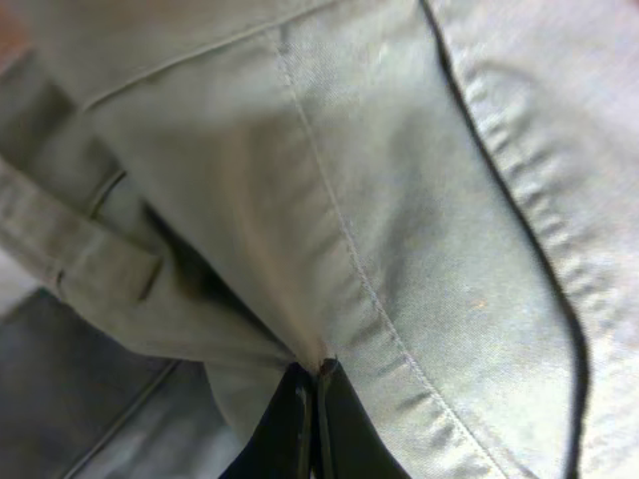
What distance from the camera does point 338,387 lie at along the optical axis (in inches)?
3.06

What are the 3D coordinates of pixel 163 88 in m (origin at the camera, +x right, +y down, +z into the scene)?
(-0.045, -0.044, 0.124)

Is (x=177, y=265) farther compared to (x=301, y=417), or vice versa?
(x=177, y=265)

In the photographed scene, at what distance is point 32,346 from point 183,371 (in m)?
0.044

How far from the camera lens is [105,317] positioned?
0.113 meters

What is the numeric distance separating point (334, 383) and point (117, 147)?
0.291 ft

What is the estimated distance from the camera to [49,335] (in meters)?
0.124

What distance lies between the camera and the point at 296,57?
137 millimetres

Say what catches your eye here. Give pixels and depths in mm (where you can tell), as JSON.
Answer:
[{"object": "darker grey fabric", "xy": [11, 386], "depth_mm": 120}, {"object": "olive-khaki cloth", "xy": [425, 200]}]

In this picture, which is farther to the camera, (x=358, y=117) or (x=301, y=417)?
(x=358, y=117)

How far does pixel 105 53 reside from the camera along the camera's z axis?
0.405 ft

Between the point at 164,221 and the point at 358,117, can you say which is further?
the point at 358,117

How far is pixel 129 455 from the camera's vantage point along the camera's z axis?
122mm

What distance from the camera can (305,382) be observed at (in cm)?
8.1

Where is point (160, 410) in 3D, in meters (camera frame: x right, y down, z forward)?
(-0.046, 0.050, 0.125)

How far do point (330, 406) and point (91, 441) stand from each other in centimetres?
8.9

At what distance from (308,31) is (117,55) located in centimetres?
5.8

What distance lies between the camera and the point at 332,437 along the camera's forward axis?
2.46 inches
